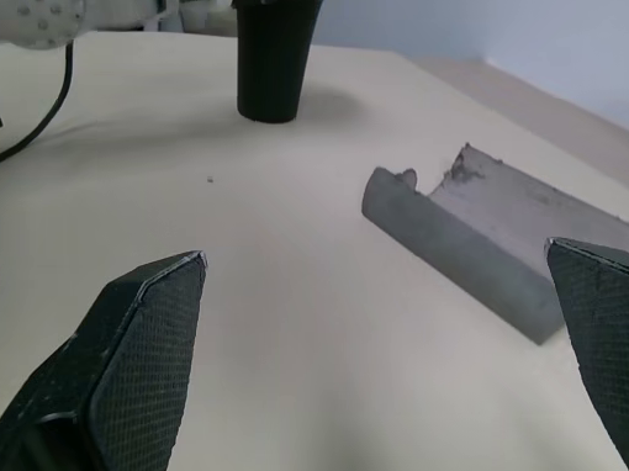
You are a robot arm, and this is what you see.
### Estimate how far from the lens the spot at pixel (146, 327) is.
3 in

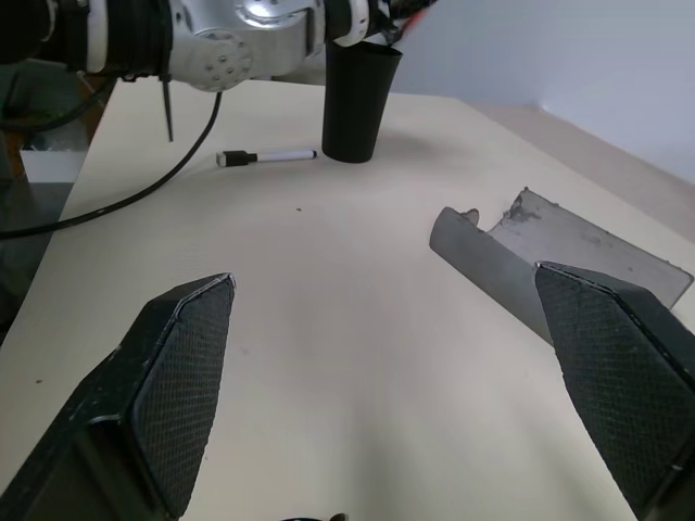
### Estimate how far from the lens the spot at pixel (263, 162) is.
17 in

